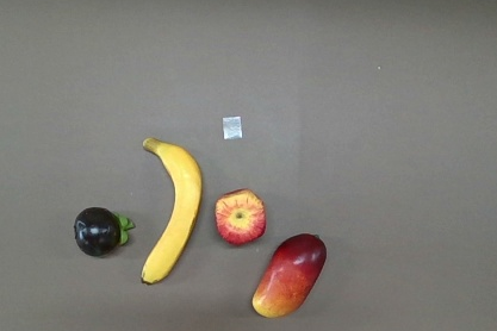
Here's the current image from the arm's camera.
Query: Would a 3 centimeters slot accommodate the apple near column 241, row 210 widthwise?
Result: No.
Query: How far off is the apple near column 241, row 210 from the banana near column 182, row 168?
Result: 9.6 centimeters.
